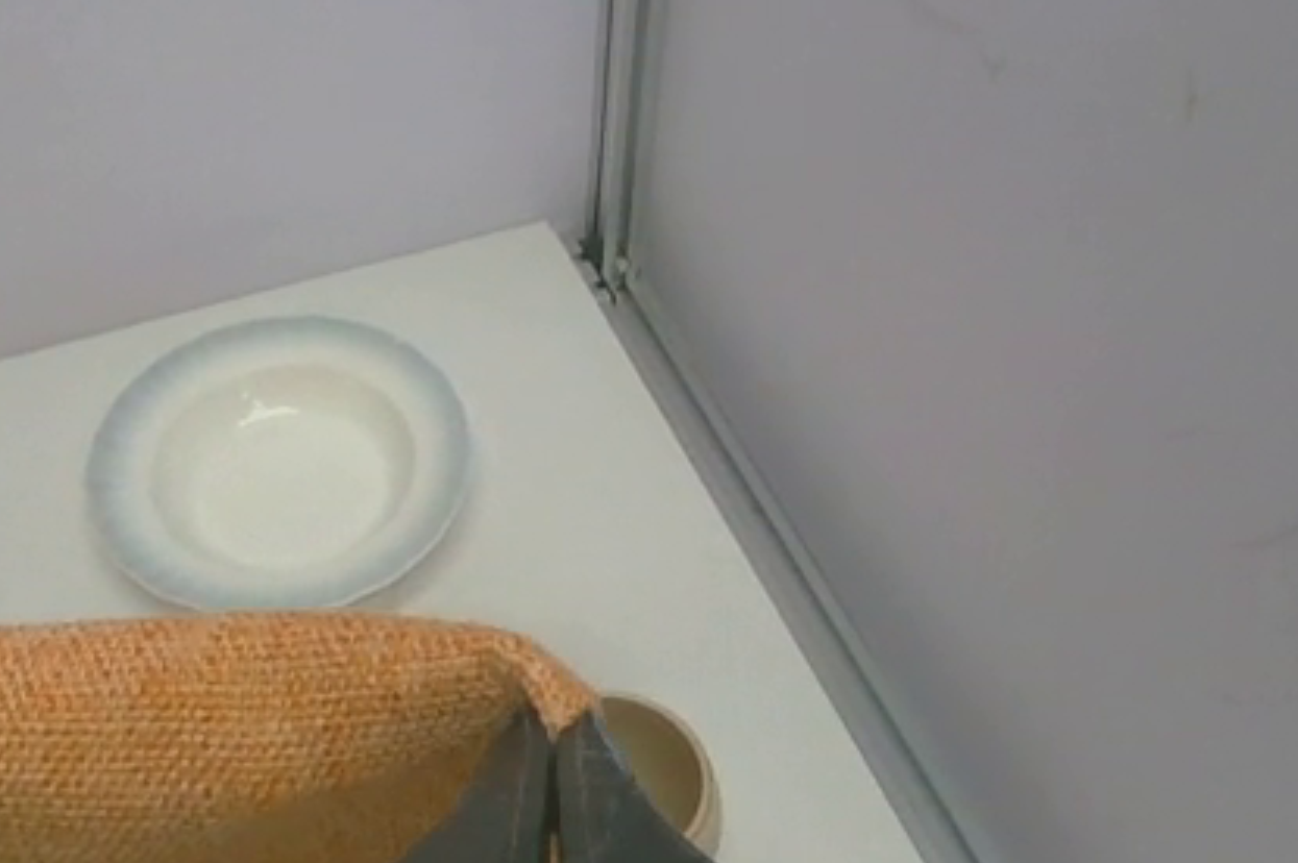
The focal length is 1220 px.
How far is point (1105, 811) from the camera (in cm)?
53.6
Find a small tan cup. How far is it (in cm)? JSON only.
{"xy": [664, 764], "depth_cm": 54.5}
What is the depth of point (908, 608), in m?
0.636
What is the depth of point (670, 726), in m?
0.531
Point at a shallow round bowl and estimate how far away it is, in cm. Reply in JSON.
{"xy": [286, 467], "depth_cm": 69.4}
